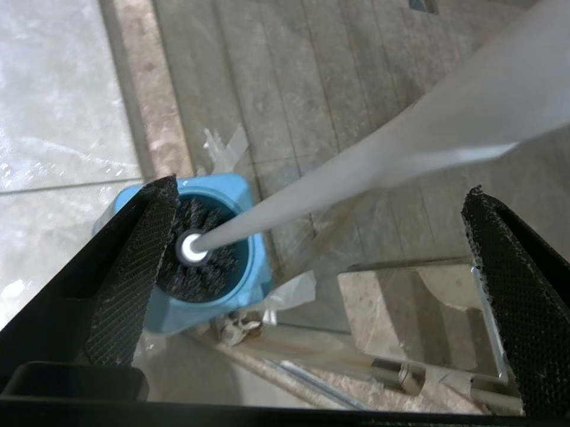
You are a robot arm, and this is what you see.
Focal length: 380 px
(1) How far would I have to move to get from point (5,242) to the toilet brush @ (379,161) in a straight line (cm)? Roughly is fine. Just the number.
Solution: 37
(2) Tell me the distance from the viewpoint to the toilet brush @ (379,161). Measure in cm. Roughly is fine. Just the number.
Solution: 12
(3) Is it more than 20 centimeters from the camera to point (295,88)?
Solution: Yes
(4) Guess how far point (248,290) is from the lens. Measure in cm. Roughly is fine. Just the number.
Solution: 28
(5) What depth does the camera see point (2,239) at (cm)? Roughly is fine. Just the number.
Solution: 35
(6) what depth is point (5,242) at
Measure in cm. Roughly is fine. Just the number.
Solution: 35
